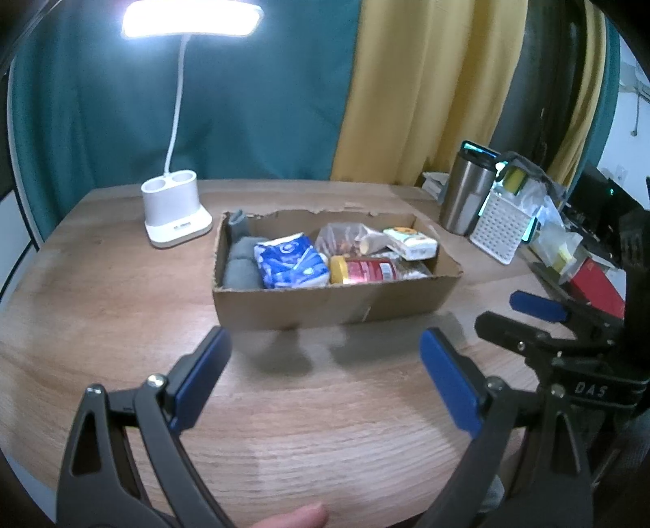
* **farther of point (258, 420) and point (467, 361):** point (258, 420)
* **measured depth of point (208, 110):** 367 millimeters
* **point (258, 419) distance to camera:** 168 millimeters
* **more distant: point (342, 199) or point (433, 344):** point (342, 199)
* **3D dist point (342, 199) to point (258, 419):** 414 millimeters
